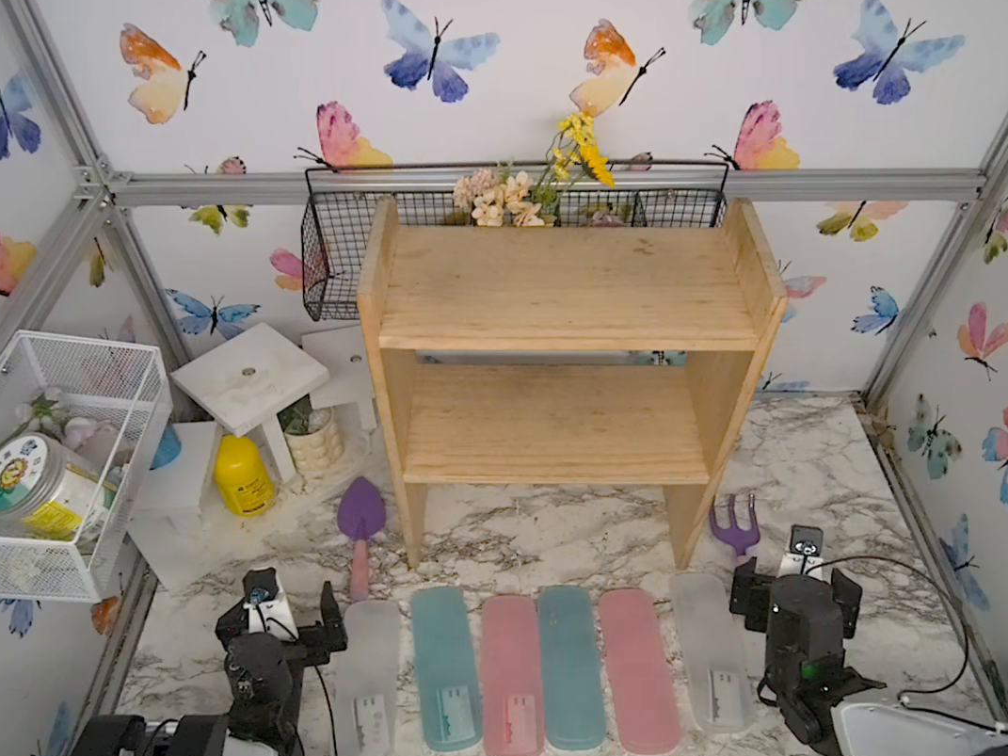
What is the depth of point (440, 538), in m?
1.054
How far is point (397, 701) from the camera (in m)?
0.902
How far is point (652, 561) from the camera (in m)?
1.031
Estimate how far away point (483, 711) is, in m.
0.876
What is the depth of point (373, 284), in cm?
66.5
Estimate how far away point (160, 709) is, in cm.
89.7
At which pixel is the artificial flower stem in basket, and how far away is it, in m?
(71, 430), 0.766 m
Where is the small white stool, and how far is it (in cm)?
(247, 382), 94.2 cm
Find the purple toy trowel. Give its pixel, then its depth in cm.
(361, 507), 109.4 cm
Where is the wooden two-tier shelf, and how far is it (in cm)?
(437, 301), 73.0 cm
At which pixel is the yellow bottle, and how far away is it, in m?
(243, 477), 0.994 m
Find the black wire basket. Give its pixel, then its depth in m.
(331, 234), 0.988 m
